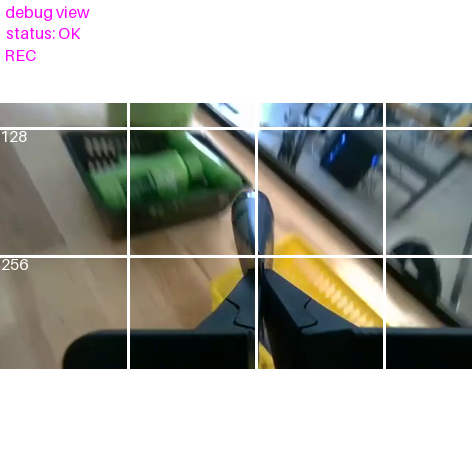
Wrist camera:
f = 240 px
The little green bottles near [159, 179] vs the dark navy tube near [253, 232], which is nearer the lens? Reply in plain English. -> That's the dark navy tube.
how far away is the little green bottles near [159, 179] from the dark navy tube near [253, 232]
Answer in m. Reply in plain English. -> The distance is about 0.128 m.
